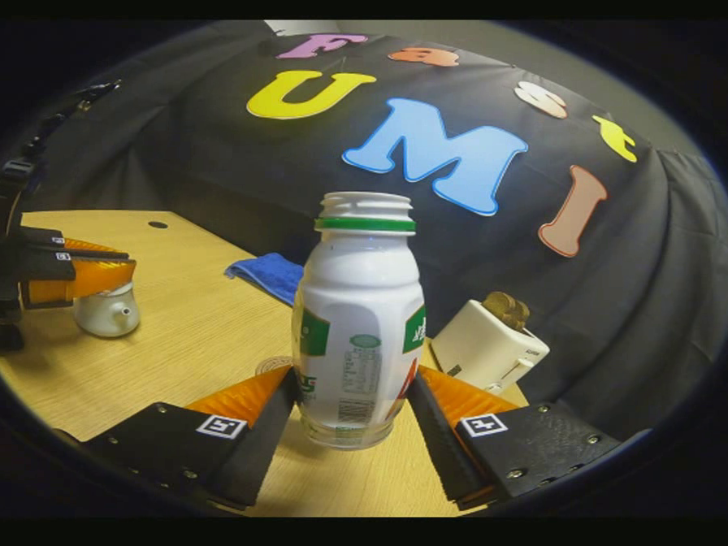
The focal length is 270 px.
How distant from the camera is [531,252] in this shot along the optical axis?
0.510 meters

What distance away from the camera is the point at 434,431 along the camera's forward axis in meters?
0.087

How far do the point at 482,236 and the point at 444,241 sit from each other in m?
0.084

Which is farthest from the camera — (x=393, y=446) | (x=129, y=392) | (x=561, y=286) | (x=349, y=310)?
(x=561, y=286)

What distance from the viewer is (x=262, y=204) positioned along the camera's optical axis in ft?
2.073

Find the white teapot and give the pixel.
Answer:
(110,317)

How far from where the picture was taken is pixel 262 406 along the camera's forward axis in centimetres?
9.0

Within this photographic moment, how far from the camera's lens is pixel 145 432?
4.7 centimetres

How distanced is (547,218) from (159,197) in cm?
116.5

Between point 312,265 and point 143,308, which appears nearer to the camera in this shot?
point 312,265

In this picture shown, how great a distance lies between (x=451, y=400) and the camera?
0.323 feet

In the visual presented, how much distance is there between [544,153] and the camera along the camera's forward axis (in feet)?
1.450

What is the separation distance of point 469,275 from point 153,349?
1.879 feet

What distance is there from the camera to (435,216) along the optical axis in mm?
544

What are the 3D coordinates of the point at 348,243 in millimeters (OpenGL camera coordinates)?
(-6, 13, -100)

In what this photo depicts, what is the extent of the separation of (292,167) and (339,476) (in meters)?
0.662

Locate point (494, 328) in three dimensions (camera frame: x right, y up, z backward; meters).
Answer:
(0.199, -0.090, -0.363)

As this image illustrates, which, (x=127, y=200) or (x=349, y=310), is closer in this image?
(x=349, y=310)
